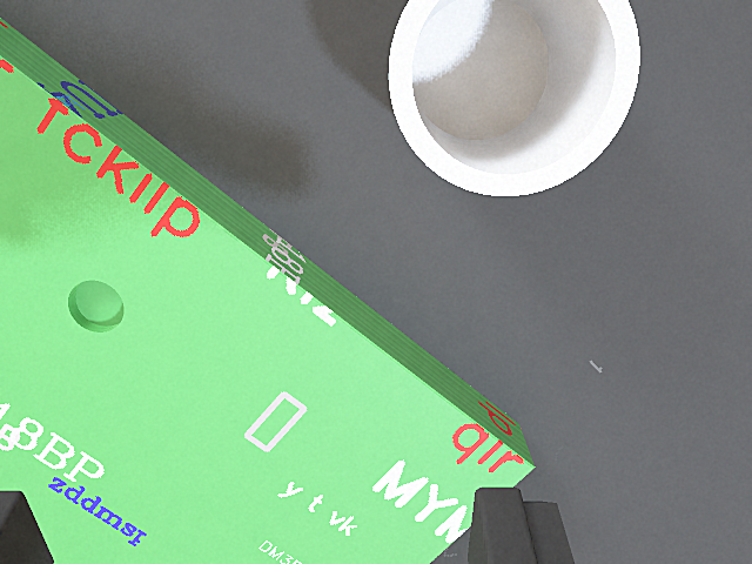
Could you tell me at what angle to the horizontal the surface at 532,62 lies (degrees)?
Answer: 0
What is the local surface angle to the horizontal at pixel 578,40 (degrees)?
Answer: 89
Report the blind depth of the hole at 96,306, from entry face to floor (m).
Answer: 0.004
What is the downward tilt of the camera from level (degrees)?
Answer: 71
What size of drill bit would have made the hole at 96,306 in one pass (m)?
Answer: 0.014
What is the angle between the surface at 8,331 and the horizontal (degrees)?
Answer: 0
